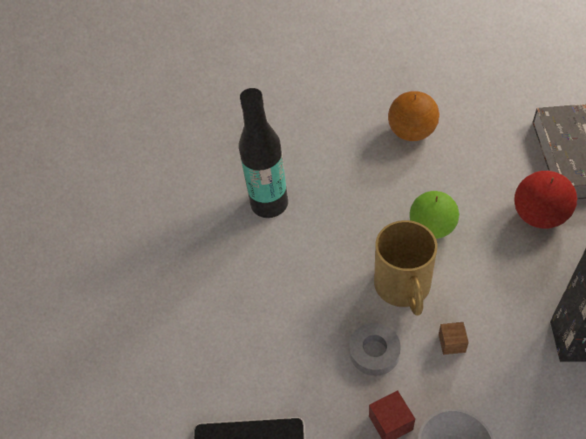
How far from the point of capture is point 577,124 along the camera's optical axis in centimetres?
107.1

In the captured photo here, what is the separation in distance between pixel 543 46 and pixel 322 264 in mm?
603

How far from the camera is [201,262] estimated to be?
1.013 meters

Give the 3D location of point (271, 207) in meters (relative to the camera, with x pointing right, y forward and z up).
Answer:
(-0.033, 1.033, 0.018)

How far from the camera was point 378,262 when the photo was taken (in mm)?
899

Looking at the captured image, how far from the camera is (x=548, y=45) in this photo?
123.2cm

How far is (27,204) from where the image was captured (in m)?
1.108

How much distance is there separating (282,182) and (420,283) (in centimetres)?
25.5

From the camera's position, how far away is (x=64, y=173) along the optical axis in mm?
1141

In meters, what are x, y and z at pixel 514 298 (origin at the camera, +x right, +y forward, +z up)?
(0.303, 0.940, -0.108)

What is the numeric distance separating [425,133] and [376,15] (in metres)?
0.357

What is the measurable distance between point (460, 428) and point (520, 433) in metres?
0.072

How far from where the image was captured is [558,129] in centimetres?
106.9

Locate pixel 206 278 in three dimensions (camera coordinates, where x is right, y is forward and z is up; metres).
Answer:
(-0.128, 0.996, -0.087)

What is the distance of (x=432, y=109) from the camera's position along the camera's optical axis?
1.072 m

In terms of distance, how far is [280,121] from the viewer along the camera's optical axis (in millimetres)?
1174
